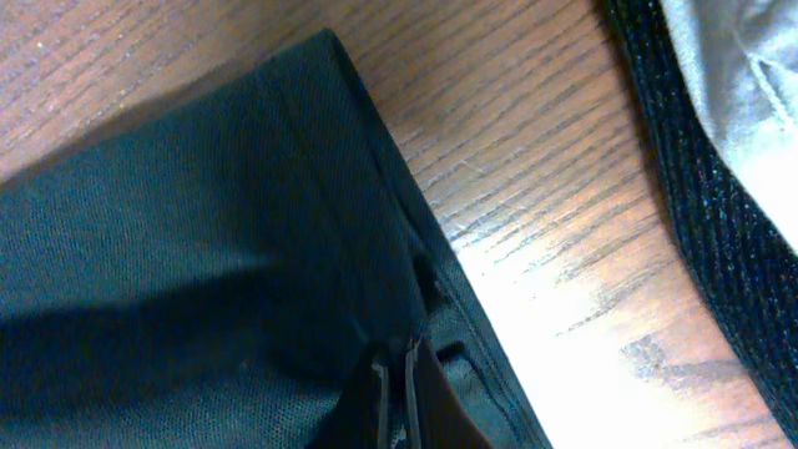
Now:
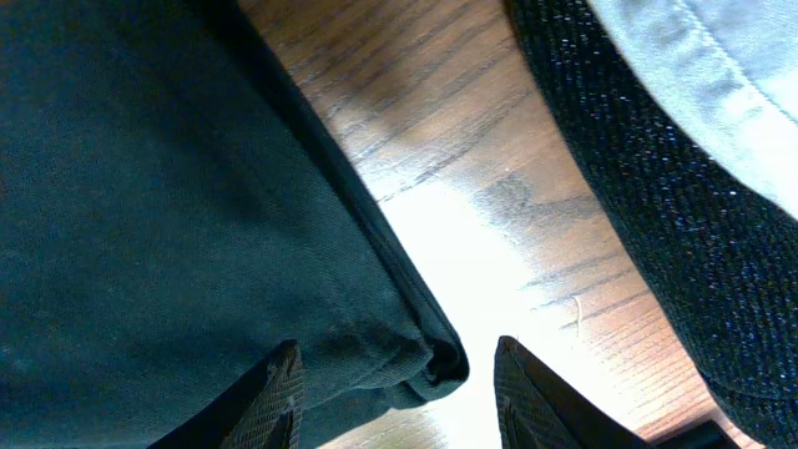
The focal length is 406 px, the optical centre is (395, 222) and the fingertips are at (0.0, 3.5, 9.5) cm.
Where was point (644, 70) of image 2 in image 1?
out of view
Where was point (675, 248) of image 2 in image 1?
out of view
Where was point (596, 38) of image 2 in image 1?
[765, 236]
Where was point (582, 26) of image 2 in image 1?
[749, 225]
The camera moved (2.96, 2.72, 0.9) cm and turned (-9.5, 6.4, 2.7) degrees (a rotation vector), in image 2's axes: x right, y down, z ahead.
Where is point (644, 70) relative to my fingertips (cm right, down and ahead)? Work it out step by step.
Match in image 1: out of view, so can't triangulate
Estimated depth ≈ 8.8 cm
Right of the camera = (x - centre x) · depth / focal length = (644 - 395) · 8.8 / 406 = 5.4 cm
Down from the camera = (y - centre y) · depth / focal length = (70 - 222) · 8.8 / 406 = -3.3 cm
Offset = (right, down, depth) - fingertips = (5.4, -3.3, 8.8) - (0.0, 3.5, 9.5) = (5.4, -6.8, -0.7) cm
Between the fingers? no
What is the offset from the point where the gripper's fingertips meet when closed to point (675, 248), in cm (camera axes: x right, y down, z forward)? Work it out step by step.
Match in image 1: out of view, so can't triangulate
Estimated depth ≈ 12.3 cm
Right of the camera = (x - centre x) · depth / focal length = (675 - 395) · 12.3 / 406 = 8.5 cm
Down from the camera = (y - centre y) · depth / focal length = (248 - 222) · 12.3 / 406 = 0.8 cm
Offset = (right, down, depth) - fingertips = (8.5, 0.8, 12.3) - (0.0, 3.5, 9.5) = (8.5, -2.7, 2.8) cm
Between the fingers? no
